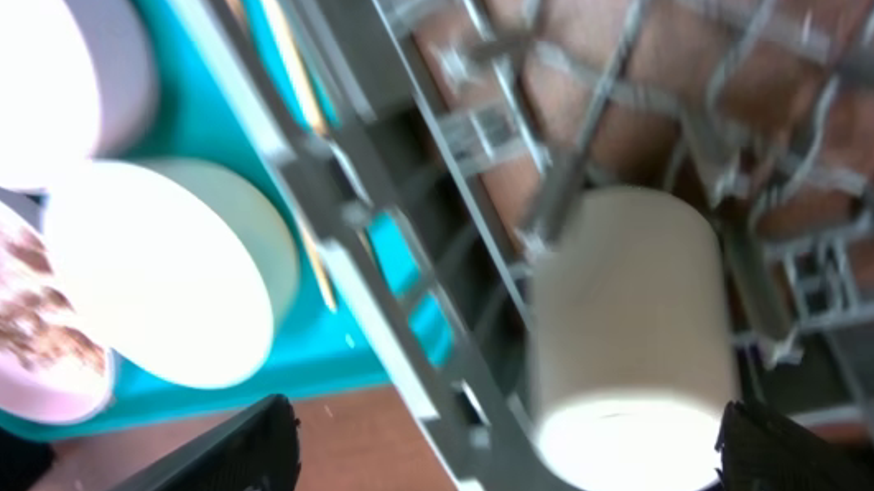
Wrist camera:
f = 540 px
**Which way, left or right, should the teal tray at (321, 363) be dragged across the image to reach the white bowl at (168, 238)?**
Left.

**Given the white bowl at (168, 238), is the teal tray at (321, 363) down or up from it in the picture?**
Down.

